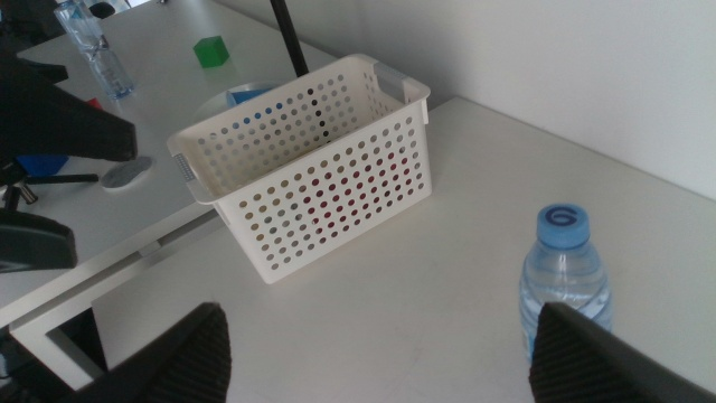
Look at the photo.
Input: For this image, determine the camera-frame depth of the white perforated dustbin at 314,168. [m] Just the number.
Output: 0.516
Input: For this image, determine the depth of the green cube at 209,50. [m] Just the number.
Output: 1.084
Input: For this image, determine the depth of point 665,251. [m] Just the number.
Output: 0.495
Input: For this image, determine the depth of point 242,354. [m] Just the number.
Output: 0.517
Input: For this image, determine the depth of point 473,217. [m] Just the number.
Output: 0.602
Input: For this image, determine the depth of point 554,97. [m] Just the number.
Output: 0.639
